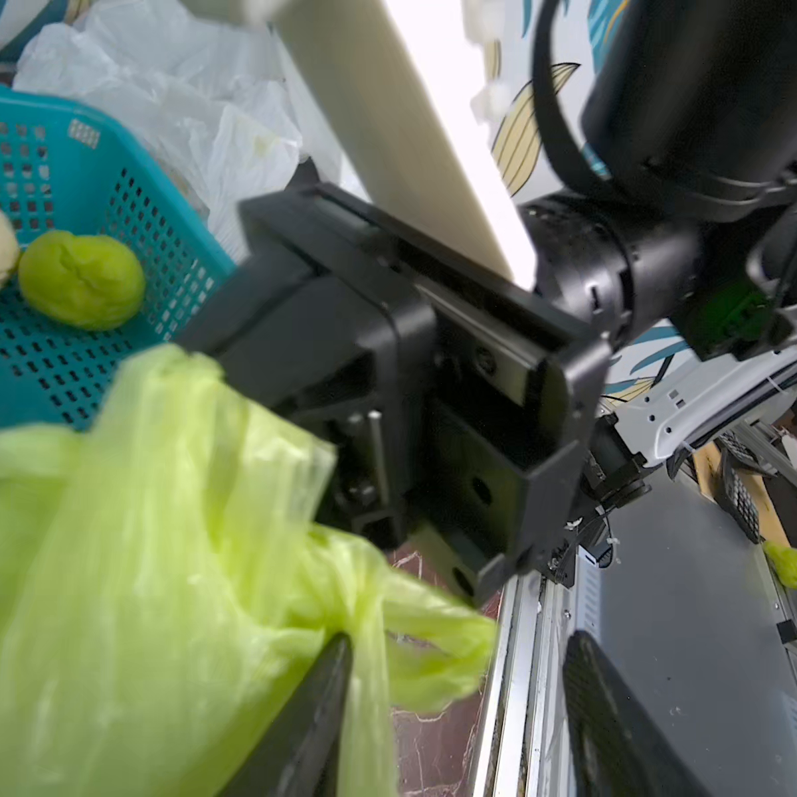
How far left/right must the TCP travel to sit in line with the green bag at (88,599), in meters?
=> 0.05 metres left
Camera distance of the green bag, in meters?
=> 0.06 metres
